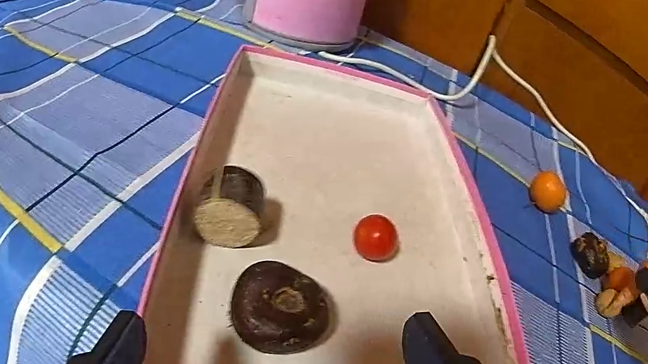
Which side of the dark brown round fruit at [277, 305], right or left in the image, would need padding to protect it from a sideways knock against the small red tomato at [376, 240]? right
To grab the small red tomato at [376, 240] from the side while staying clear of the dark brown round fruit at [277, 305], approach from its left or right side, camera's view? right
